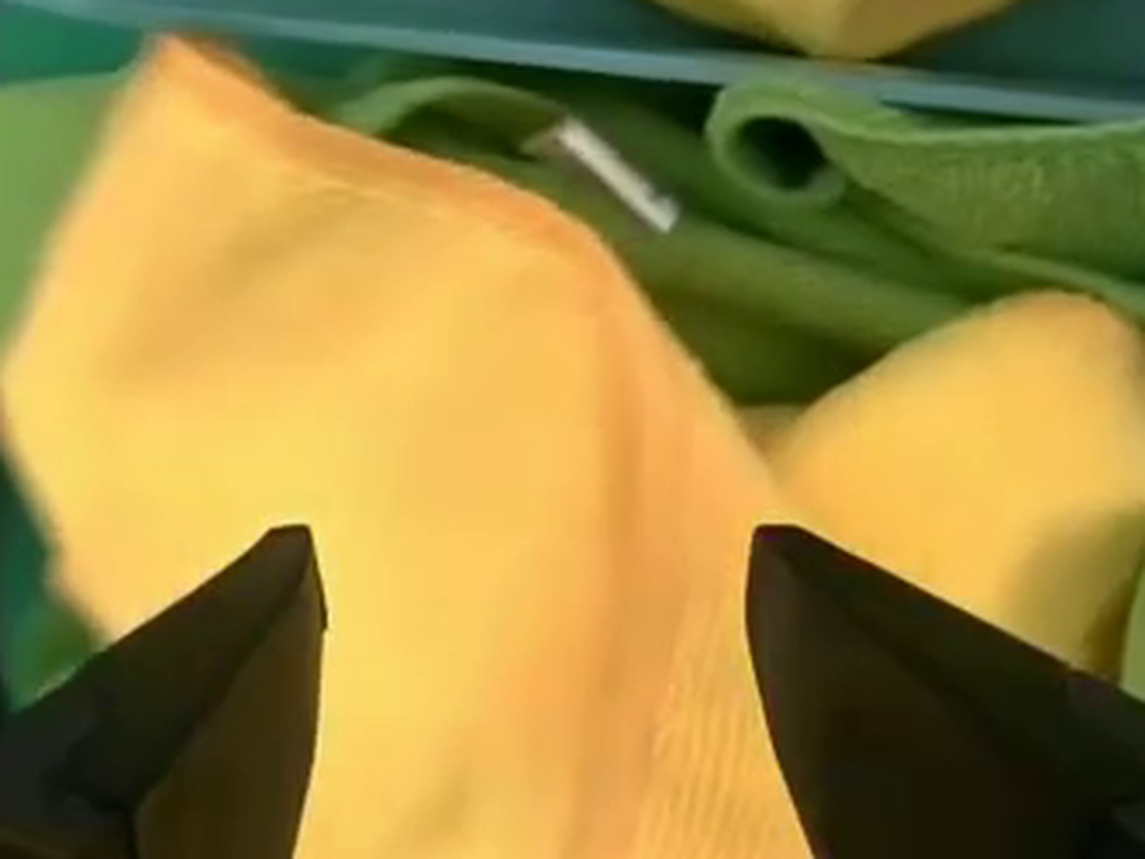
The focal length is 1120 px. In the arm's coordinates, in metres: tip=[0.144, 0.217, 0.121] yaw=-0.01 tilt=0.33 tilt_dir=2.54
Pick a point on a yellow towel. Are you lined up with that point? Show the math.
Yellow towel: pixel (336, 343)
Where the gripper would land: (602, 494)
Gap right in the picture ≈ -0.037 m
Gap up in the picture ≈ 0.018 m
Picture right, in the arm's axes = (cos(yaw), sin(yaw)) = (cos(-0.01), sin(-0.01)) = (1.000, -0.010)
Picture up, in the arm's axes = (-sin(yaw), cos(yaw)) = (0.010, 1.000)
Move = gap right × picture right + gap up × picture up = -0.037 × (1.000, -0.010) + 0.018 × (0.010, 1.000) = (-0.037, 0.018) m
Goal = tip + move = (0.144, 0.217) + (-0.037, 0.018) = (0.107, 0.235) m
Length of the move = √((-0.037)² + 0.018²) = 0.041 m
Lined up (within 0.02 m)? 0.041 ≥ 0.02, so no
